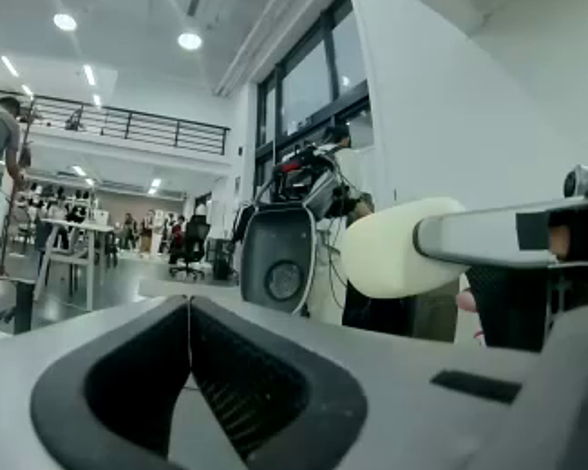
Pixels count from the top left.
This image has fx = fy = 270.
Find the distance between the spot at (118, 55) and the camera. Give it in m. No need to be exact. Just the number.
4.7
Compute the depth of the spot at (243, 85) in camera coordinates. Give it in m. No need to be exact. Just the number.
6.1
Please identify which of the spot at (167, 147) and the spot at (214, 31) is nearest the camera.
spot at (214, 31)
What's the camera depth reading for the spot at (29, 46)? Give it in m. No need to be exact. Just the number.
3.5
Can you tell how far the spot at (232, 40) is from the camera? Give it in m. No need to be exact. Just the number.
5.0
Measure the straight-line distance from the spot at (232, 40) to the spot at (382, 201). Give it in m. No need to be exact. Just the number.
5.0
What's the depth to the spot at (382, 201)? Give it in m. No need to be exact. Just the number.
2.9
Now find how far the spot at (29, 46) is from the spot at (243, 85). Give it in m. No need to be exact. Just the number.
5.9
